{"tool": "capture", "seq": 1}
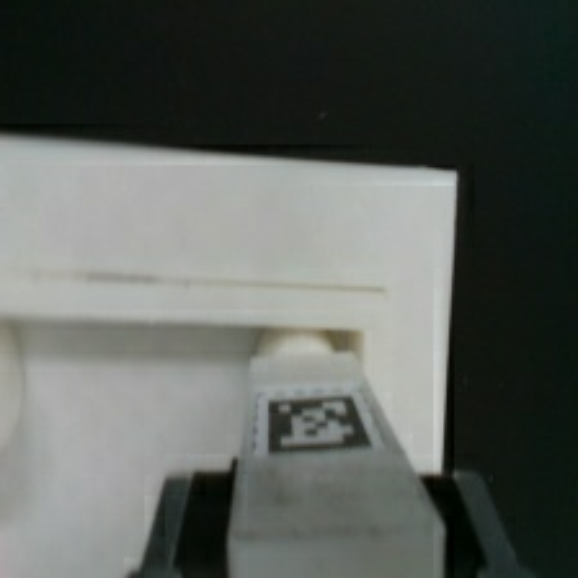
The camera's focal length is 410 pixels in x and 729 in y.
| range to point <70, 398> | 14.8 centimetres |
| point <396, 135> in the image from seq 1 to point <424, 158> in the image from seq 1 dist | 1.2 centimetres |
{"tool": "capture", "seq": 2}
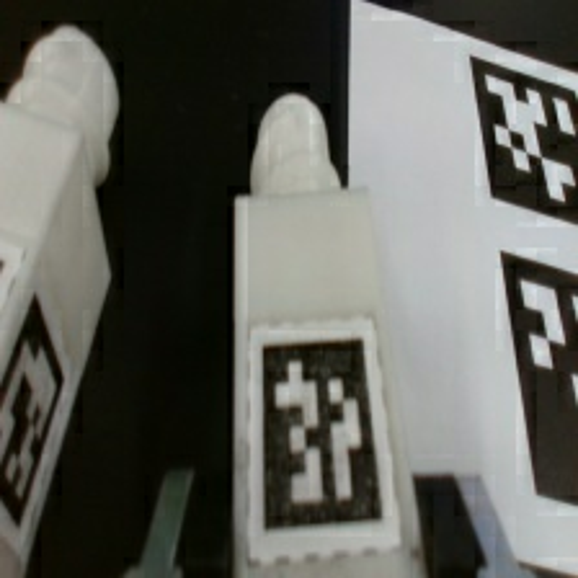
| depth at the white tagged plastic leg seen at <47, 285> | 8.2 centimetres |
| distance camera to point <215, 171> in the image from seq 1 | 11.7 centimetres |
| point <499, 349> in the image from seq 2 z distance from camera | 12.5 centimetres |
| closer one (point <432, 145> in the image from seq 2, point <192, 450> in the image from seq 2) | point <192, 450> in the image from seq 2 |
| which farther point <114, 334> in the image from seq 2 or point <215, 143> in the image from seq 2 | point <215, 143> in the image from seq 2 |
